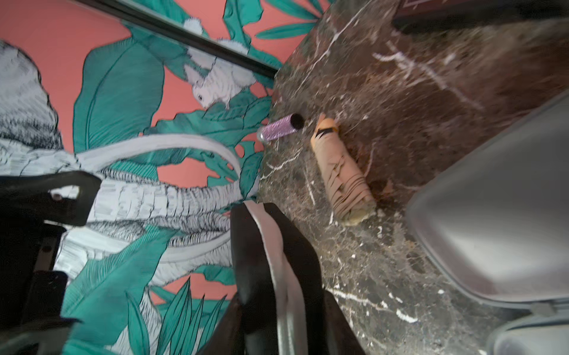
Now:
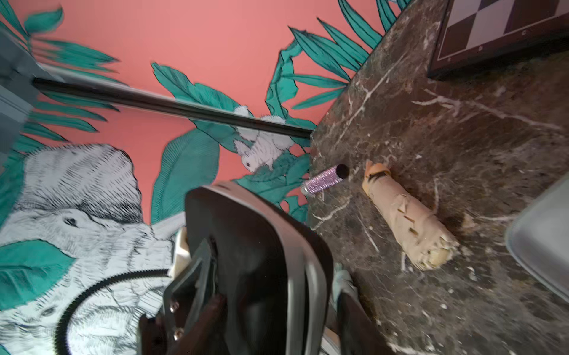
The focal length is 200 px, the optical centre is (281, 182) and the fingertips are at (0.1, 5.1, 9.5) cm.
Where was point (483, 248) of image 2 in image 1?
[393, 211]
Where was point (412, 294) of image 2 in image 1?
[333, 244]
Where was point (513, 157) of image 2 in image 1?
[438, 131]
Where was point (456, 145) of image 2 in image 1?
[398, 111]
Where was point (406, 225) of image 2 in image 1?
[337, 185]
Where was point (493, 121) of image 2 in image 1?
[434, 91]
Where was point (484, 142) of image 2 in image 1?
[422, 111]
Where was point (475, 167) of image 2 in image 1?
[407, 136]
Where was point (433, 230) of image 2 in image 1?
[358, 192]
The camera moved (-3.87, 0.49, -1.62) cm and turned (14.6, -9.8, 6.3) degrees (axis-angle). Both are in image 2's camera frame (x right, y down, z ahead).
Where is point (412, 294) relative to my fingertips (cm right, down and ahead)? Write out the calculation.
In image 1: (333, 244)
Lens distortion: small, but non-square pixels can throw off triangulation
Depth ≈ 27.0 cm
Right of the camera ≈ 17.8 cm
Down from the camera ≈ 14.2 cm
From the fingertips = (right, down, depth) − fingertips = (17.8, 14.2, 27.0) − (0.1, 5.1, 9.5) = (17.7, 9.1, 17.5) cm
Is that point where the fingertips would close? no
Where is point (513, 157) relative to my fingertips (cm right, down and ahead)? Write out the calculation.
In image 1: (438, 131)
Lens distortion: small
Corrected for the turn = (438, 131) rotated by (-14.6, 9.8, -6.3) degrees = (488, 158)
Parallax in x = 488 − 513 = -25 px
Pixels from centre = 488 − 281 = 207 px
Depth = (focal length × move right − pixels from centre × move ahead) / parallax = (200 × (-3.87) − 207 × (-1.62)) / (-25) = (-774 − (-335.34)) / (-25) = -438.66 / (-25) = 17.5 cm
Right of the camera = (x − centre x) × depth / focal length = (513 − 281) × 17.5 / 200 = 20.3 cm
Down from the camera = (y − centre y) × depth / focal length = (157 − 182) × 17.5 / 200 = -2.2 cm
From the fingertips = (right, down, depth) − fingertips = (20.3, -2.2, 17.5) − (0.1, 5.1, 9.5) = (20.2, -7.3, 8.0) cm
Is that point where the fingertips would close? no
